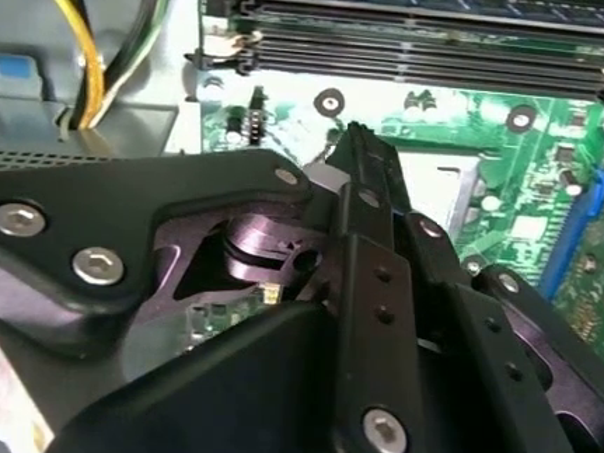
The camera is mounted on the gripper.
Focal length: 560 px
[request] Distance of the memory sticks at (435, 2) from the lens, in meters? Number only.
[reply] 0.163
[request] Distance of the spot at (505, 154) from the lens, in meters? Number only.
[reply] 0.222
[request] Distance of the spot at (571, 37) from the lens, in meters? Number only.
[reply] 0.186
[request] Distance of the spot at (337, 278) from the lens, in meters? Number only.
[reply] 0.094
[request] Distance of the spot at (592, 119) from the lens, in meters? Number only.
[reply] 0.212
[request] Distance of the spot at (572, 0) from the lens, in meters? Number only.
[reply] 0.177
